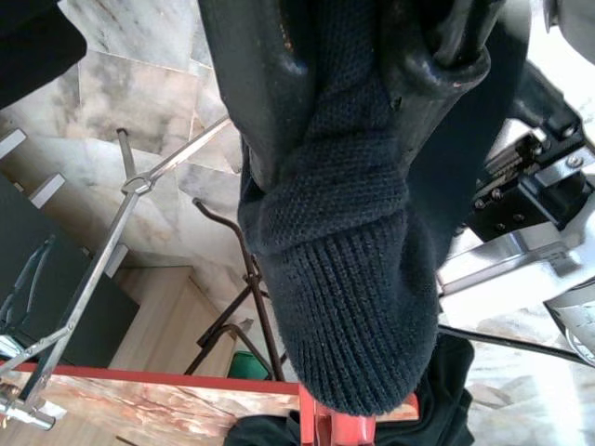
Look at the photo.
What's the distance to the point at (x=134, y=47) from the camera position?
34.9 inches

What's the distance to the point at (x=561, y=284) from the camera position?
5.7 inches

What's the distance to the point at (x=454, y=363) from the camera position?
25.1 inches

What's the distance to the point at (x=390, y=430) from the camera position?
22.2 inches

